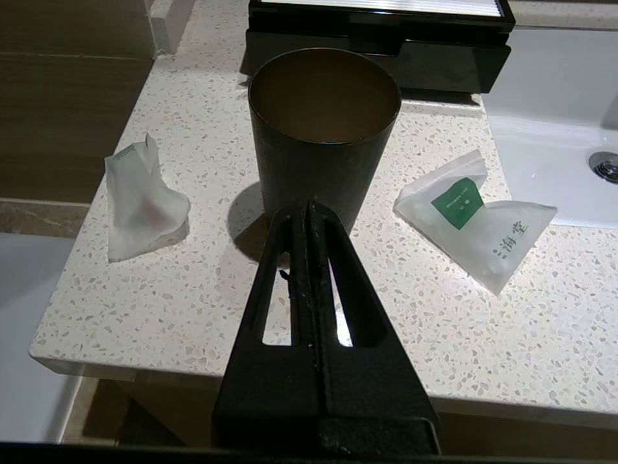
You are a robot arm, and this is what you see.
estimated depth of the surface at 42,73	16.4 in.
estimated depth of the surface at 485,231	10.7 in.
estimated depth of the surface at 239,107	14.6 in.
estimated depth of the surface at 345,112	9.7 in.
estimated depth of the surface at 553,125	24.3 in.
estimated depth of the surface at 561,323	10.7 in.
